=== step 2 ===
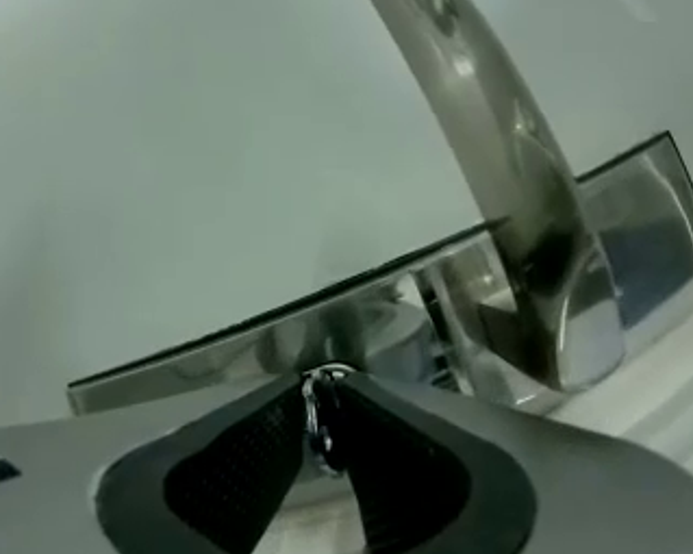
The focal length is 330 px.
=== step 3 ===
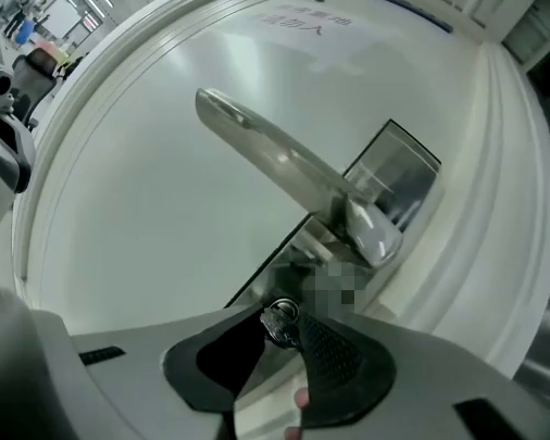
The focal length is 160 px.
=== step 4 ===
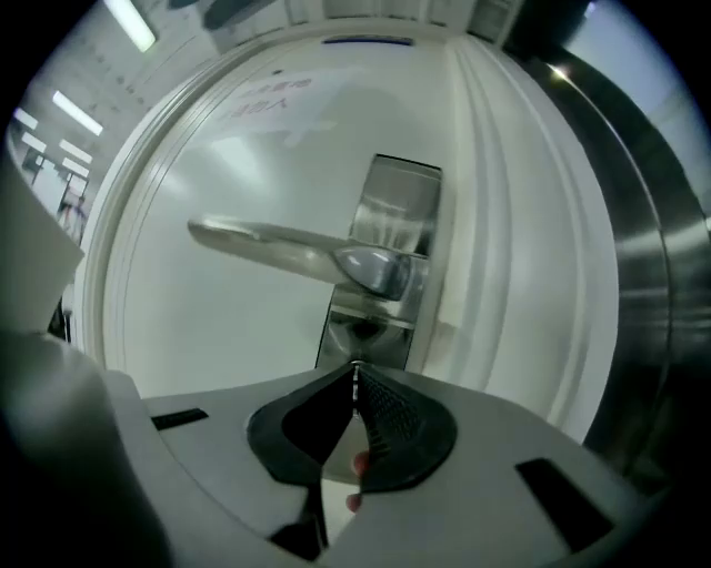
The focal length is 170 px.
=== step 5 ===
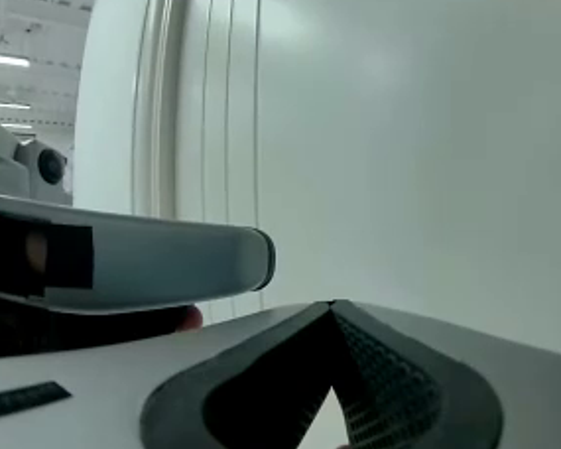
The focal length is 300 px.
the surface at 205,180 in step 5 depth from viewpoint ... 52.2 centimeters
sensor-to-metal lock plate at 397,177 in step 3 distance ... 12.0 centimeters
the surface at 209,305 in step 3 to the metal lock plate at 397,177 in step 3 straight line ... 20.1 centimeters
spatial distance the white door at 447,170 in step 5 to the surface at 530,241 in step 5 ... 9.1 centimeters
